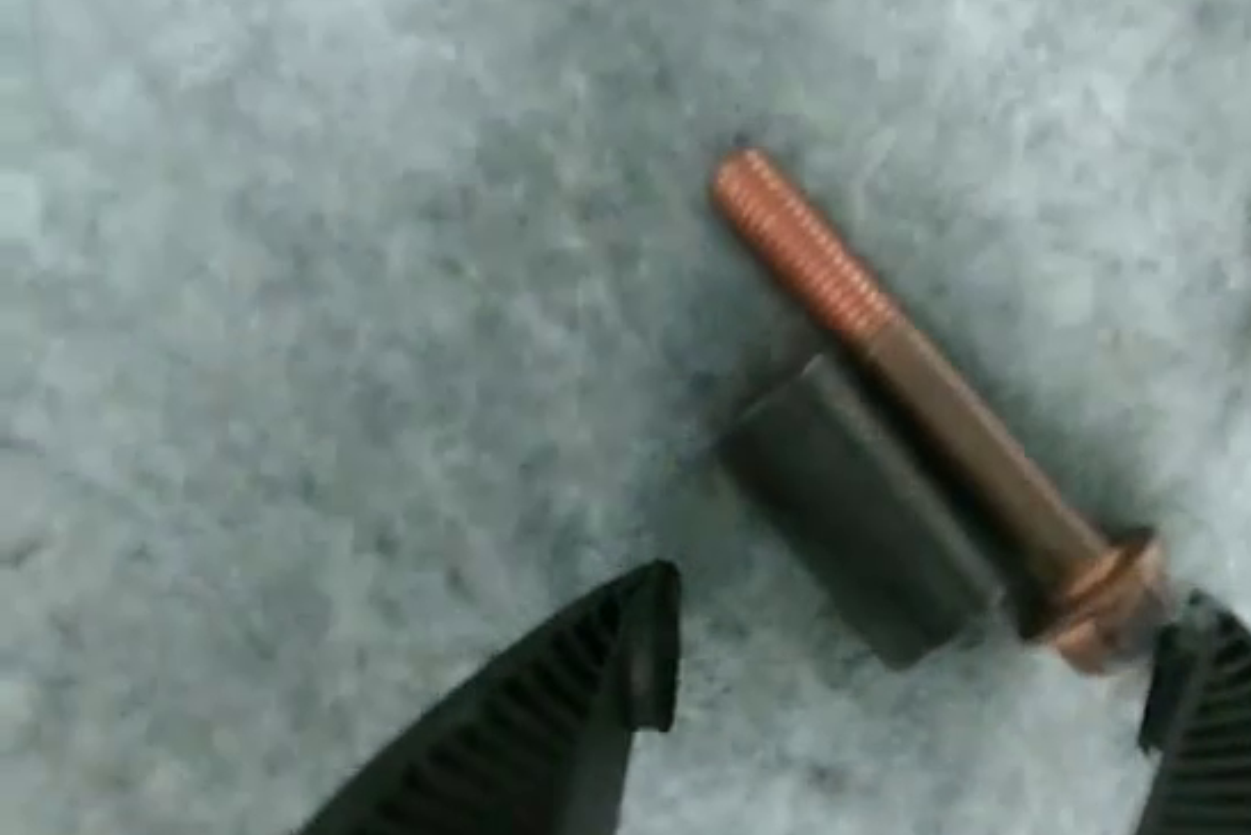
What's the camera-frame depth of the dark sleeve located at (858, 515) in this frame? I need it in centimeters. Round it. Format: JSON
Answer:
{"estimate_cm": 11}
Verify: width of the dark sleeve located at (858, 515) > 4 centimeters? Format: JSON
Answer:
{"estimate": false}
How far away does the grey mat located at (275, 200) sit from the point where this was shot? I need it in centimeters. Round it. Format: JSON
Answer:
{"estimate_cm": 12}
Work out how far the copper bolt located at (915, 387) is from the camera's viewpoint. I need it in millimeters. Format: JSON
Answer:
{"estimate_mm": 118}
